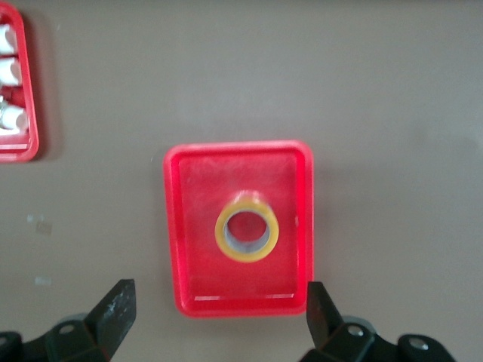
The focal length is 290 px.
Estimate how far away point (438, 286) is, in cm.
57.4
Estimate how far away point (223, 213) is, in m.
0.521
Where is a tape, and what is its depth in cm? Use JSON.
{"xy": [247, 231], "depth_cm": 56.4}
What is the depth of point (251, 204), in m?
0.521
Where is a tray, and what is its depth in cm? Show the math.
Location: (174, 225)
Edge pixels: (237, 142), (243, 316)
Size in pixels = sqrt((243 - 237)^2 + (316 - 142)^2) = 174 px
Actual size: about 33.1 cm
Depth = focal length * actual size / size in pixels = 290 * 33.1 / 174 = 55.2 cm
